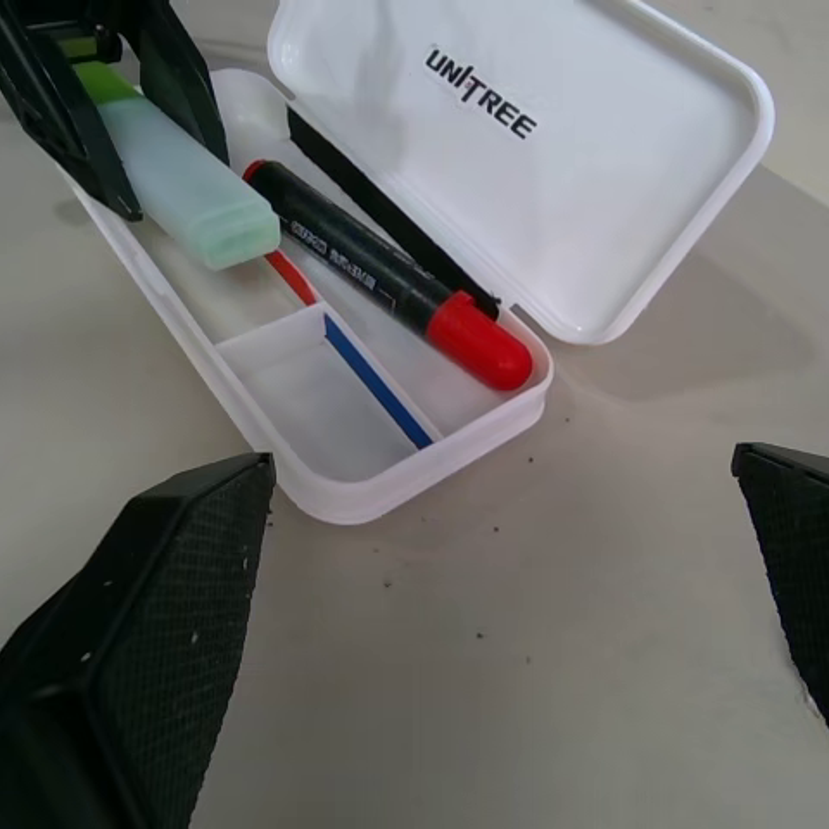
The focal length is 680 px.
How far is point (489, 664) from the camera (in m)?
0.158
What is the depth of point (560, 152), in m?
0.202
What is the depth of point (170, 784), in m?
0.066
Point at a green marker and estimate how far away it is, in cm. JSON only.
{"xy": [189, 190], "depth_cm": 20.3}
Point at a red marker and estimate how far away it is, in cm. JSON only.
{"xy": [411, 294], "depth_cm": 20.9}
